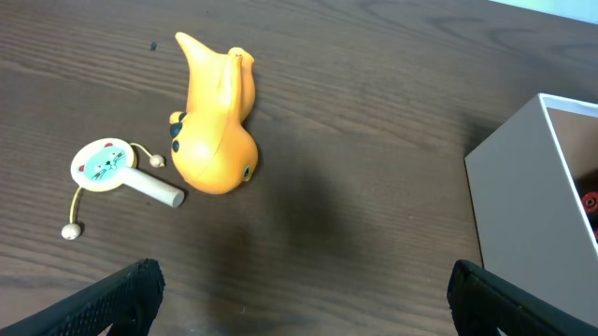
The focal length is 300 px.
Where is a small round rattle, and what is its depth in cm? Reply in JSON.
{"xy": [105, 161], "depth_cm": 26.0}
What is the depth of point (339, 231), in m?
0.27
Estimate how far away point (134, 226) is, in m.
0.24
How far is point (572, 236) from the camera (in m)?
0.19
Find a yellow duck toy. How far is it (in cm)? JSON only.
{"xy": [215, 148], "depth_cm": 22.1}
